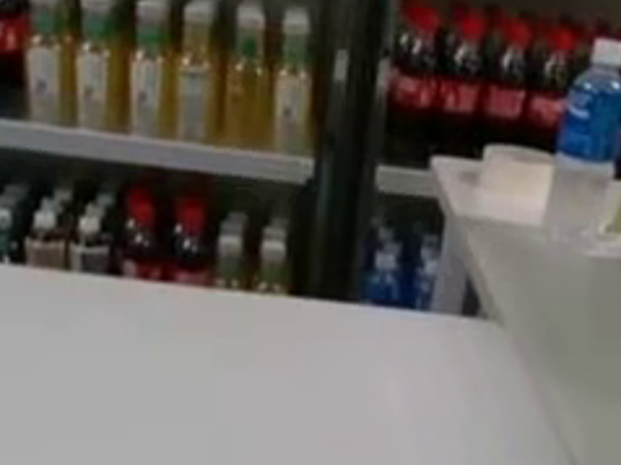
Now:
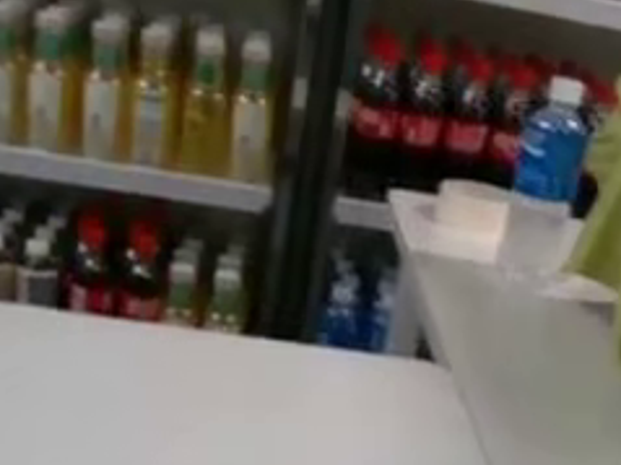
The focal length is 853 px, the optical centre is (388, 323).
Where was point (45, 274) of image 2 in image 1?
[96, 250]
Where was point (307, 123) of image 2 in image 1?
[348, 94]
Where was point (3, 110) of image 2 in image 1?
[53, 91]
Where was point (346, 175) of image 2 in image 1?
[387, 144]
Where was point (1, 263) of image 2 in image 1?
[54, 241]
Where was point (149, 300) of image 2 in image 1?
[198, 272]
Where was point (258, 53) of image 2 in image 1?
[298, 26]
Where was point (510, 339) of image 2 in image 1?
[560, 297]
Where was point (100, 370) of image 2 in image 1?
[175, 333]
